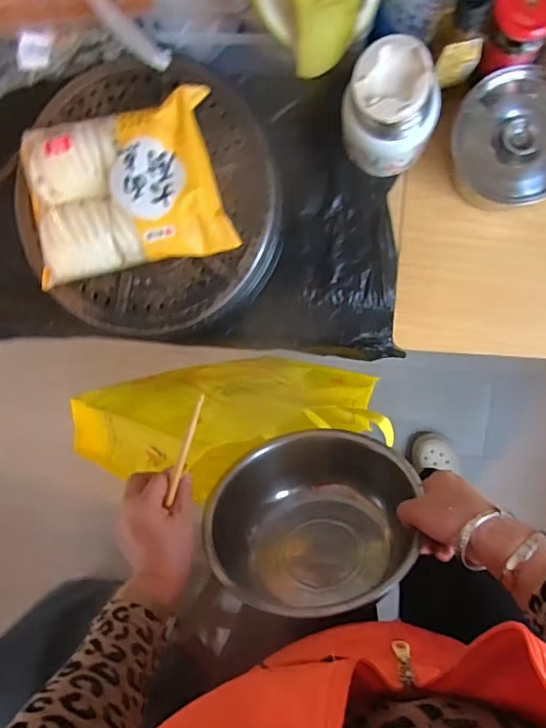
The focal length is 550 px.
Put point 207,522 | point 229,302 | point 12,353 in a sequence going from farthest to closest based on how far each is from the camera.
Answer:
point 12,353 > point 229,302 > point 207,522

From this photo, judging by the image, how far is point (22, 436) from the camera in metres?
1.39

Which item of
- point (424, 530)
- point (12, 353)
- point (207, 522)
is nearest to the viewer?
point (424, 530)

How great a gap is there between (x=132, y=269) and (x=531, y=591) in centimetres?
48.3

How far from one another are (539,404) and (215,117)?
2.810 feet

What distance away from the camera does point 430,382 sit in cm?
113.1

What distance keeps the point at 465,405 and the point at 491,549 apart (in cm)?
74.2

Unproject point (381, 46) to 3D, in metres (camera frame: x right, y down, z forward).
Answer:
(0.094, -0.272, 0.496)

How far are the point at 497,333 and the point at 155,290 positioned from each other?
404 millimetres

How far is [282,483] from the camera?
0.58 metres

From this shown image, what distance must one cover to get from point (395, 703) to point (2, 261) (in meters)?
0.63

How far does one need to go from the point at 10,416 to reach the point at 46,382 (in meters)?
0.12

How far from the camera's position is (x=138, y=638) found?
1.343 ft

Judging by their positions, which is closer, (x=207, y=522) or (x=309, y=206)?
(x=207, y=522)

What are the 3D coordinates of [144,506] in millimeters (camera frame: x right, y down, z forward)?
(-116, 130, 482)

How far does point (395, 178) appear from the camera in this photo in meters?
0.62

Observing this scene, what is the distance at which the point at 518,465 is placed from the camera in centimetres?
112.2

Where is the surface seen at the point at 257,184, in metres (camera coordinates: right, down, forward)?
(-0.016, -0.187, 0.593)

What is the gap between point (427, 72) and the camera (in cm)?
48.8

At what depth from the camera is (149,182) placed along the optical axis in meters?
0.55

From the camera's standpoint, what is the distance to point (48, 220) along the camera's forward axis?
572mm

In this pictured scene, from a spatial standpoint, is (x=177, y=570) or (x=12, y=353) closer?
(x=177, y=570)

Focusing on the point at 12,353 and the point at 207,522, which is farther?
the point at 12,353
